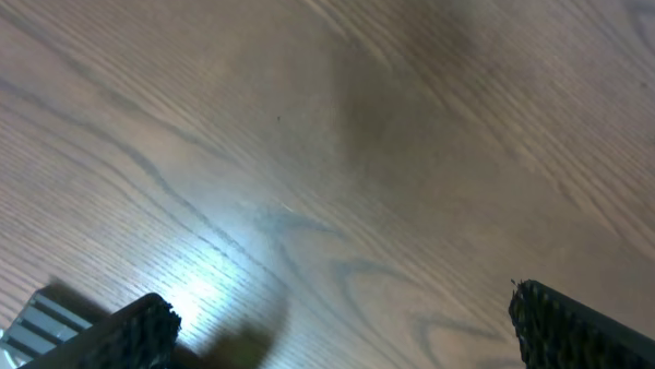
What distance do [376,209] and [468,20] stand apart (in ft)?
0.80

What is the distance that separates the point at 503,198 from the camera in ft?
1.32

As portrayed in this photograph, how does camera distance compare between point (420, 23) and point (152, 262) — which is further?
point (420, 23)

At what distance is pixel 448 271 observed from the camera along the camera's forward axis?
15.61 inches

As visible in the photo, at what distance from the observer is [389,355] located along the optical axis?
1.281 feet

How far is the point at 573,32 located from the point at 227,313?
1.687 feet

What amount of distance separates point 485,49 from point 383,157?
6.90 inches

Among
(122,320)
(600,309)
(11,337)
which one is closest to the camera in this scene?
(122,320)

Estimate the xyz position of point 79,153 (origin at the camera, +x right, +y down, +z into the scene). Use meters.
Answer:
(-0.252, -0.032, 0.365)

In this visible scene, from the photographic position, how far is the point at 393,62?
0.39 m

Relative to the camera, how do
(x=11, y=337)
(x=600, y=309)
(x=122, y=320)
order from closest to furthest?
(x=122, y=320) → (x=11, y=337) → (x=600, y=309)

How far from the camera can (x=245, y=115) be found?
37.9 centimetres

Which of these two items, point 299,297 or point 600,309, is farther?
point 600,309

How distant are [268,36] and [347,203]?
0.655 feet

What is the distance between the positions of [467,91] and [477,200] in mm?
126

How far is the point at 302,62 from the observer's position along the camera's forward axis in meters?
0.38

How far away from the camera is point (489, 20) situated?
0.40m

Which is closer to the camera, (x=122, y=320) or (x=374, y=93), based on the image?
(x=122, y=320)

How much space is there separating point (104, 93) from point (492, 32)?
431 millimetres

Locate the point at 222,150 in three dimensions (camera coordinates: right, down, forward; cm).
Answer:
(-11.1, -3.6, 37.7)

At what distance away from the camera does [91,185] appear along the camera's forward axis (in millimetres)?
366

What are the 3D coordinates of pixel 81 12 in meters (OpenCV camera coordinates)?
(-0.252, -0.176, 0.366)

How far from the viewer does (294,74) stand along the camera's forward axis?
1.259 ft
